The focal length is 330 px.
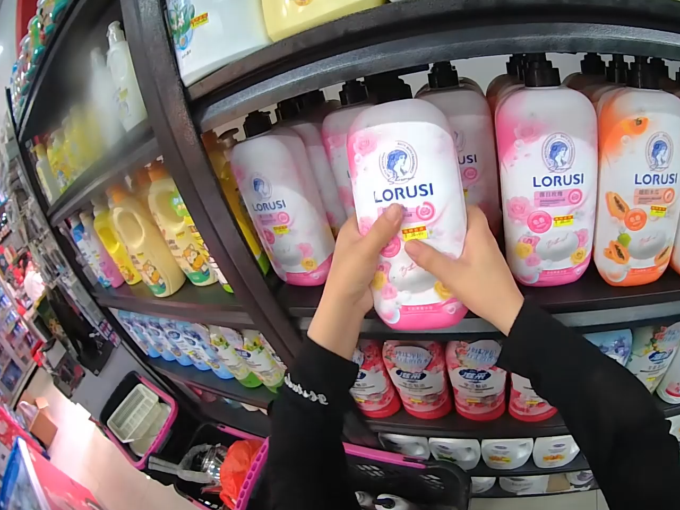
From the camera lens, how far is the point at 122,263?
2.237ft

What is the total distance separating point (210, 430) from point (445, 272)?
4.004ft

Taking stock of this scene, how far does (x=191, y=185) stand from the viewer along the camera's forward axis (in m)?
0.36

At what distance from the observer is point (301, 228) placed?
413 mm

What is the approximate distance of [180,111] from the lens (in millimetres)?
306

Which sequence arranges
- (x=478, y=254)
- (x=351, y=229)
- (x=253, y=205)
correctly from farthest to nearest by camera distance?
(x=253, y=205) → (x=351, y=229) → (x=478, y=254)

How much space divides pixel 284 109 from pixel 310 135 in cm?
6.4

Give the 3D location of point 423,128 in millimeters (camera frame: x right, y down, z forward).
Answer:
(69, -109, 260)

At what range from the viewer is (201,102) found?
30.2 cm

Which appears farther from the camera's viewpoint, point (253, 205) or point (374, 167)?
point (253, 205)

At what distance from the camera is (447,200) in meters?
0.27

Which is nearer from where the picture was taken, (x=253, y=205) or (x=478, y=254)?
(x=478, y=254)

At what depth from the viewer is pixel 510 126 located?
24.5 centimetres

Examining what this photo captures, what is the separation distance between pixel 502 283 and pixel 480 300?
0.97 inches

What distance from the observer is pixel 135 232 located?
0.53 metres

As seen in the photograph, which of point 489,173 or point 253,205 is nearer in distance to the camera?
point 489,173

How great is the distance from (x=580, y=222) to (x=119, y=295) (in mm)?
1040

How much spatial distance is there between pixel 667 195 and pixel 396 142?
10.71 inches

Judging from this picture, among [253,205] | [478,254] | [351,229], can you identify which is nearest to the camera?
[478,254]

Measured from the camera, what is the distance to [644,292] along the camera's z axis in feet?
0.82

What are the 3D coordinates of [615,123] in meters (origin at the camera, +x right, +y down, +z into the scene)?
(0.233, -0.118, 0.191)

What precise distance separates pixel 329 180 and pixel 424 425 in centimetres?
54.5

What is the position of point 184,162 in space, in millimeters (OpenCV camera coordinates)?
(-187, -103, 341)
